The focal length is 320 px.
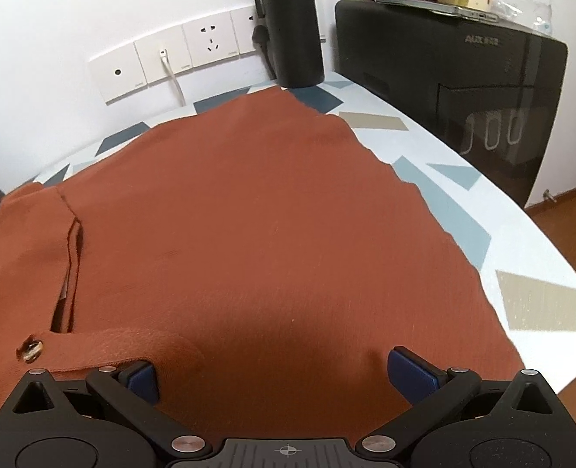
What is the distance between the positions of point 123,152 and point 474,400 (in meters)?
0.496

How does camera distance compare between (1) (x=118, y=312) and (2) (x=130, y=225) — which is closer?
(1) (x=118, y=312)

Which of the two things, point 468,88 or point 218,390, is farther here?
point 468,88

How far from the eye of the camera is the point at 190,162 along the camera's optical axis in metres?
0.371

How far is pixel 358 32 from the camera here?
462 mm

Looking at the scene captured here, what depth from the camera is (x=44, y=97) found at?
44.1 cm

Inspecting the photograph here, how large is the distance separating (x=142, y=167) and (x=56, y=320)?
0.746 ft

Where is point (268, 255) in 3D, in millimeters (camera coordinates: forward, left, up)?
(249, 15, -16)

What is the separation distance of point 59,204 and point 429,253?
0.412 m

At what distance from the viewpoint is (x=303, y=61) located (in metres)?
0.494

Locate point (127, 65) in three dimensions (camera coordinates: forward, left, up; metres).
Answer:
(0.476, 0.283, 0.313)

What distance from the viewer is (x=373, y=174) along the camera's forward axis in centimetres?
30.4

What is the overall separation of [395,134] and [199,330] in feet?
1.031

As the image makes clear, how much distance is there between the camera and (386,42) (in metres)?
0.410

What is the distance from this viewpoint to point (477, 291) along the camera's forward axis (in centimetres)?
19.9

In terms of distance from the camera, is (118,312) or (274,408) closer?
(274,408)

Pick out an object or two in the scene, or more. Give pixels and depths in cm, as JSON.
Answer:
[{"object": "black cabinet", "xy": [464, 88], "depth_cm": 34.0}, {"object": "black bottle", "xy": [295, 27], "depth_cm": 45.0}]

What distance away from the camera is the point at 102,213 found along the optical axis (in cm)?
33.2
